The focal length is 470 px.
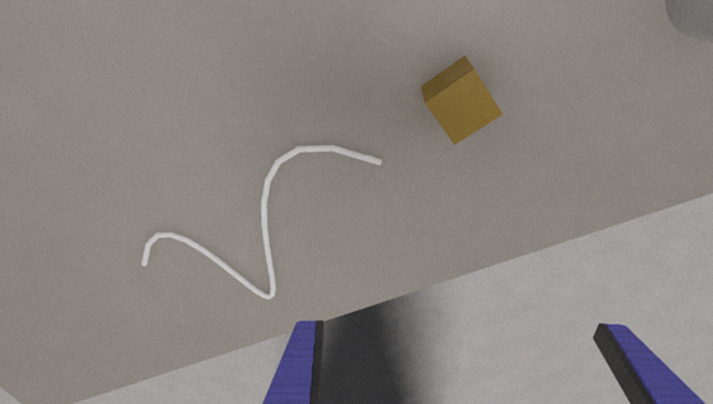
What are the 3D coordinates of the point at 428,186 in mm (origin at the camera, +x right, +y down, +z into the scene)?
(59, -13, 382)

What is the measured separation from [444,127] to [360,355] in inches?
46.13

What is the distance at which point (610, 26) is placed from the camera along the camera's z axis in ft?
1.034

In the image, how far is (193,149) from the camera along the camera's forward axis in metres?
0.375

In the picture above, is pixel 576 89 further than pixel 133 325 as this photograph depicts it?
No

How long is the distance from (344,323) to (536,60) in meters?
1.091

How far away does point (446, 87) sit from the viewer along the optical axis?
305 mm

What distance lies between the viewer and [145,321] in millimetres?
474

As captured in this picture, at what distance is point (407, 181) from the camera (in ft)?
1.249

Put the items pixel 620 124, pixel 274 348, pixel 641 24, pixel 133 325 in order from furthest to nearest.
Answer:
pixel 274 348 > pixel 133 325 > pixel 620 124 > pixel 641 24

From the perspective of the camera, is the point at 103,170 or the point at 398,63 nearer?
the point at 398,63

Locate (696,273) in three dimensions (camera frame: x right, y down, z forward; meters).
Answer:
(0.854, 0.178, 1.173)

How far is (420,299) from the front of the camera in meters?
1.255

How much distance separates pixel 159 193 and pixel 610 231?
3.500 ft

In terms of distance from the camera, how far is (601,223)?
39.3 centimetres

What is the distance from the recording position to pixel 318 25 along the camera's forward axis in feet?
1.060

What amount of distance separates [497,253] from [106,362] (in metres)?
0.427
